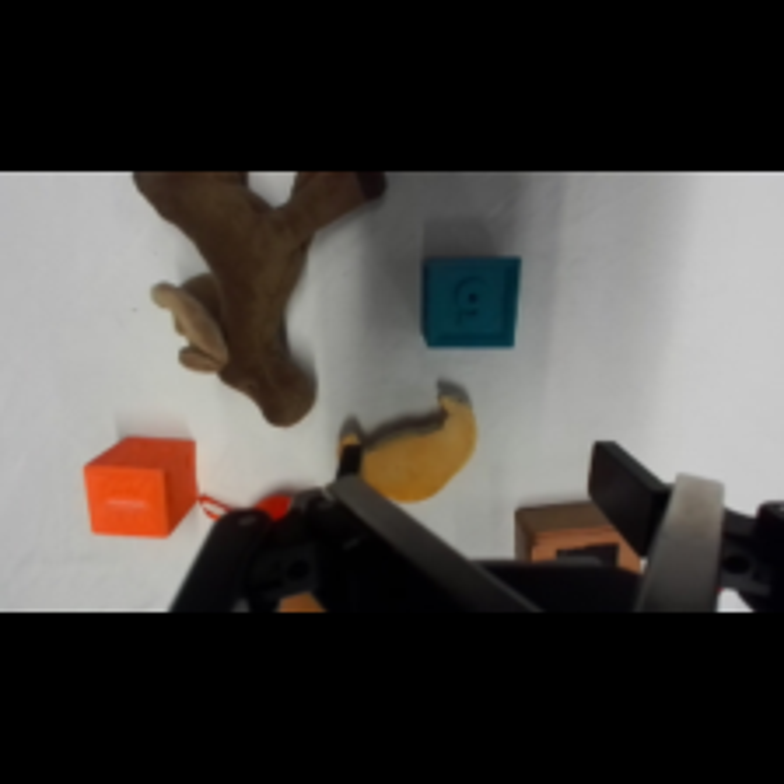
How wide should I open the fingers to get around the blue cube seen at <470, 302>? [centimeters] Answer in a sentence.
A grasp on the blue cube seen at <470, 302> requires a jaw opening of about 6.0 cm.
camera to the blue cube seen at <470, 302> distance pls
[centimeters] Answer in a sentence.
The camera is separated from the blue cube seen at <470, 302> by 26.7 cm.
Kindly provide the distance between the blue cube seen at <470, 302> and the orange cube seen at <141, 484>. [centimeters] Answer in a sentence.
The segment joining the blue cube seen at <470, 302> and the orange cube seen at <141, 484> has a length of 25.7 cm.
